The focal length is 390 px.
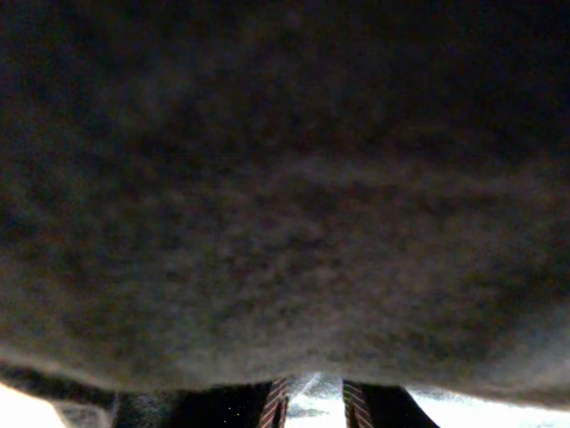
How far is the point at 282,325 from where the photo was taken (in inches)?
2.66

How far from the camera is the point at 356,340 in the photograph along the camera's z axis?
0.069 metres

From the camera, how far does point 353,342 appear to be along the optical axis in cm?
6.9

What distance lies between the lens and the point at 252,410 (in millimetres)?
63
